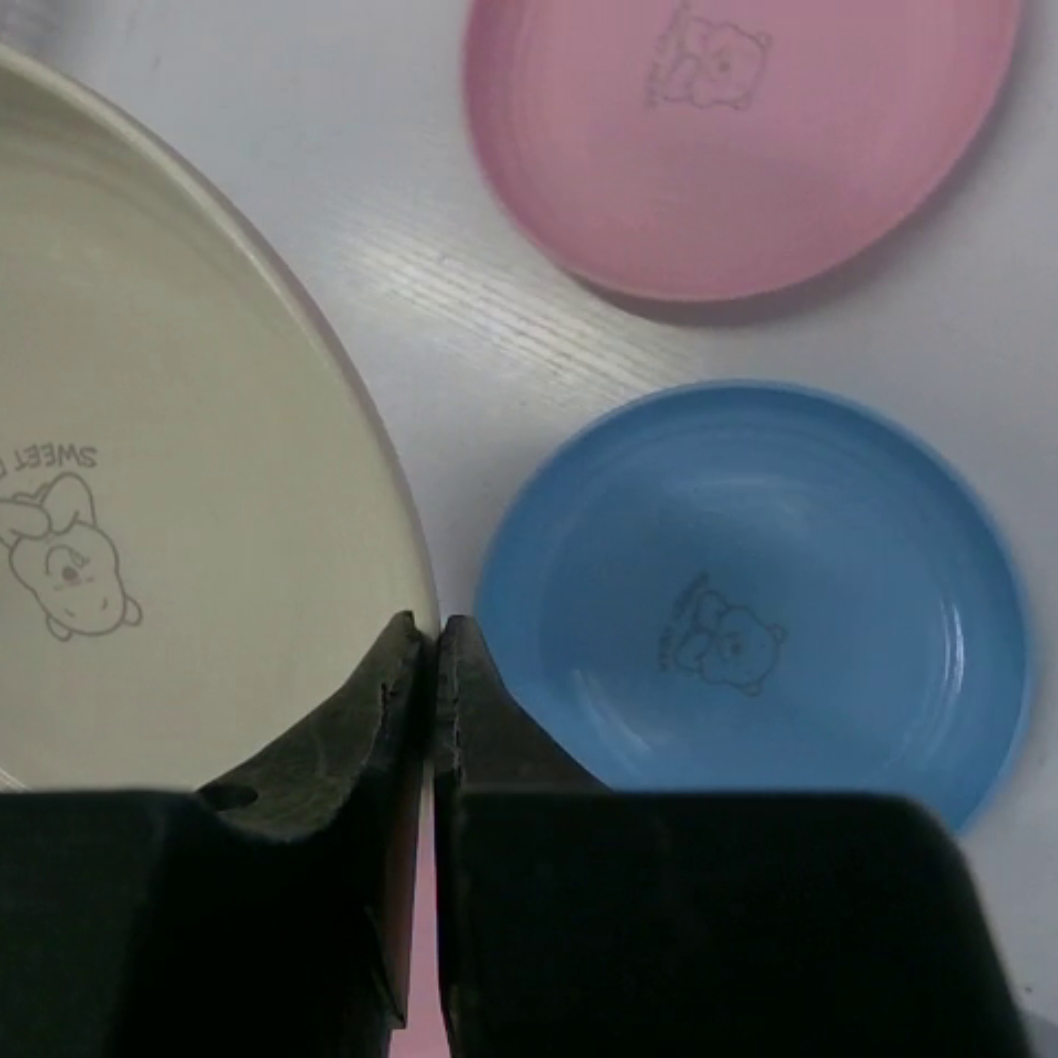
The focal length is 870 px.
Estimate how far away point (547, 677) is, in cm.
36.1
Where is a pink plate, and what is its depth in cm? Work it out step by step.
Pixel: (684, 148)
Edge pixels: (477, 150), (964, 150)
Apparent span = 964 - 477 = 487 px
Physical span ~ 17.8 cm
Distance from the camera = focal length * physical span / apparent span = 870 * 17.8 / 487 = 31.8 cm
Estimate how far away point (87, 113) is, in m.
0.133
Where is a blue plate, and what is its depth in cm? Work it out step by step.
Pixel: (748, 589)
Edge pixels: (488, 562), (1029, 625)
Apparent span = sqrt((1029 - 488)**2 + (625 - 562)**2) = 545 px
Physical span ~ 19.2 cm
Distance from the camera = focal length * physical span / apparent span = 870 * 19.2 / 545 = 30.6 cm
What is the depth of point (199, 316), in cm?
15.3
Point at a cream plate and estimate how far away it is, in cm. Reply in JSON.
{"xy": [82, 527], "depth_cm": 18.3}
